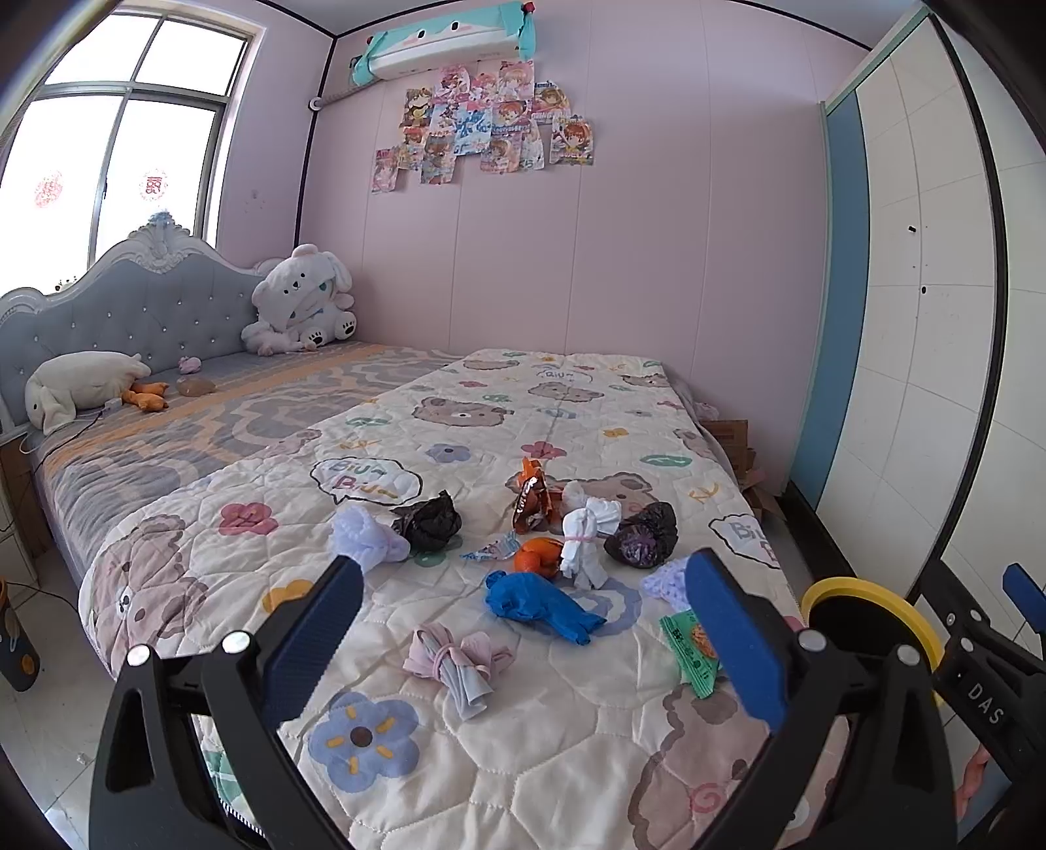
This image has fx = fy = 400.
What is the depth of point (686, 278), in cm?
158.1
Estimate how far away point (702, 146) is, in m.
1.327
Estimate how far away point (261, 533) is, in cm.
39.2
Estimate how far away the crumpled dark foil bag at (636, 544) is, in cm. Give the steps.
Physical span ≈ 8.4 cm
Edges: (612, 559), (677, 521)
Span in the image = sqrt((677 - 612)^2 + (559 - 521)^2) = 75 px
Depth = focal length * physical span / span in the image = 400 * 8.4 / 75 = 44.8 cm
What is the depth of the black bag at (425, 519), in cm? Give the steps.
Physical span ≈ 5.8 cm
Edges: (419, 502), (437, 552)
Span in the image = sqrt((437 - 419)^2 + (552 - 502)^2) = 53 px
Depth = focal length * physical span / span in the image = 400 * 5.8 / 53 = 43.8 cm
